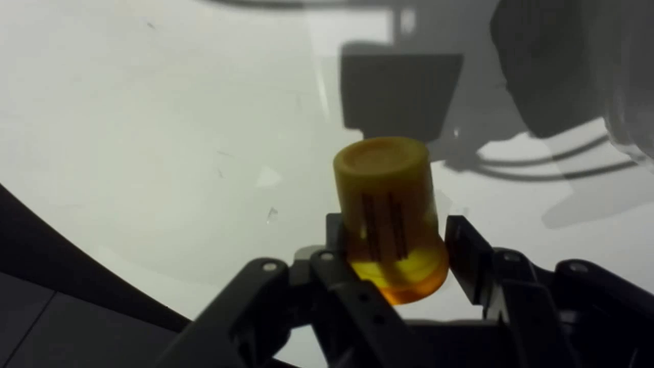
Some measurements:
> How wide is the yellow cup from the gripper's point of view? Roughly is fine. Answer in a sentence.
From the image, the width of the yellow cup is estimated at 4 cm.
> What's the overall length of the yellow cup? Roughly is fine. Answer in a sentence.
The longest visible dimension of the yellow cup is 7 cm.
